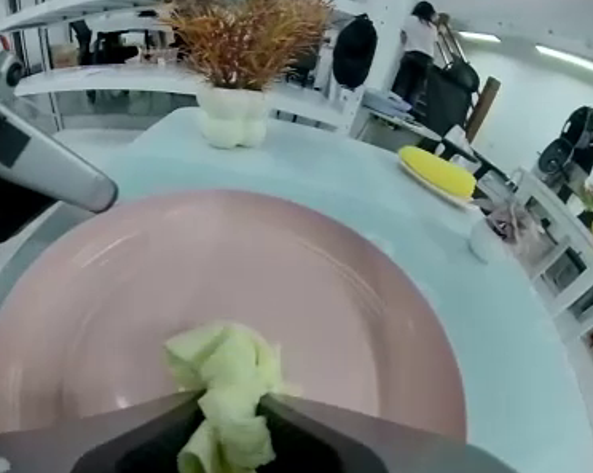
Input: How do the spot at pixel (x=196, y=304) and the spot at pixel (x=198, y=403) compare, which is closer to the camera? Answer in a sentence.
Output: It looks like the spot at pixel (x=198, y=403) is nearer.
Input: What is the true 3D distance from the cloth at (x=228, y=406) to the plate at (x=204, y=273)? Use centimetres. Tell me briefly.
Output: Just about 9.5 cm.
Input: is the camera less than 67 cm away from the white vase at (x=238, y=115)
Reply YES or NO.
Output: YES
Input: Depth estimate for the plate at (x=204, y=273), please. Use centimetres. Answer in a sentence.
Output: I'd estimate 15.2 cm.
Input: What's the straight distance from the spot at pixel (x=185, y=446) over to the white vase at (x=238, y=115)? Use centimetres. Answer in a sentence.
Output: I'd say 34.6 cm.
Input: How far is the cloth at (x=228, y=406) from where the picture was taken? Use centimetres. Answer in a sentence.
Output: Its depth is about 7.4 cm.
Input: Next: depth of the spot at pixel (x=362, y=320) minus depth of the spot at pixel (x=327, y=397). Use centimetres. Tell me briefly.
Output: Something like 4.2 cm.
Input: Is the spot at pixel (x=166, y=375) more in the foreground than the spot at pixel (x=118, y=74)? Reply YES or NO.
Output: YES
